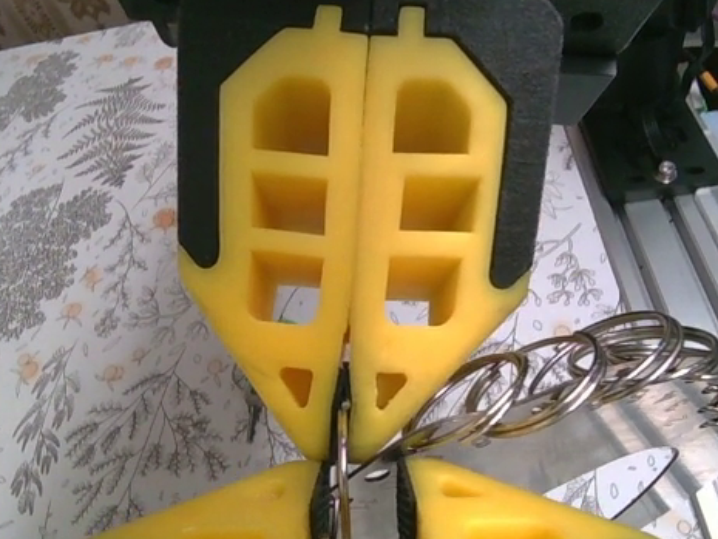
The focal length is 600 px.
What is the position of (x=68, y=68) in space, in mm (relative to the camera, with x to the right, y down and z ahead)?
(-304, -210, 620)

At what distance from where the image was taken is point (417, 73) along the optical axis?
0.268ft

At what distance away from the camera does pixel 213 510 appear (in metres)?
0.074

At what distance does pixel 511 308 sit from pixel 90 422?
33.5 cm

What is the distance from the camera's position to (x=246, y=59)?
82 mm

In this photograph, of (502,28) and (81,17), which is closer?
(502,28)

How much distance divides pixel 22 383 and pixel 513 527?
390mm

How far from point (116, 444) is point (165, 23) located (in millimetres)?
285

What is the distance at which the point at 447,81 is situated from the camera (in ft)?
0.268

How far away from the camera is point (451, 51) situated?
0.266 ft

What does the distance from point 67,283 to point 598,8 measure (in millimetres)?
412

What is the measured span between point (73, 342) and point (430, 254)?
372 mm

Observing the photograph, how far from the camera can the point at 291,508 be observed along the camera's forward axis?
0.241 ft

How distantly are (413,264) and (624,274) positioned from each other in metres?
0.299

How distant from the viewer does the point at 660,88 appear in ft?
1.299

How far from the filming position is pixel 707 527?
0.861 ft

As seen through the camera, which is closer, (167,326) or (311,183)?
(311,183)

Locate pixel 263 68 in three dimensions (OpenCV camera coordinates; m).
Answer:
(-0.013, -0.027, 0.082)

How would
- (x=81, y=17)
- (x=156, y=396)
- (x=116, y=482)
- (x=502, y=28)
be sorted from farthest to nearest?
(x=81, y=17) → (x=156, y=396) → (x=116, y=482) → (x=502, y=28)

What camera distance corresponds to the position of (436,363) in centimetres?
8.7

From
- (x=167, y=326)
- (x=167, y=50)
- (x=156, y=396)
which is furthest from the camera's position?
(x=167, y=50)

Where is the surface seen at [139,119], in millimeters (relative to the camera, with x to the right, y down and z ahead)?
(-198, -135, 537)
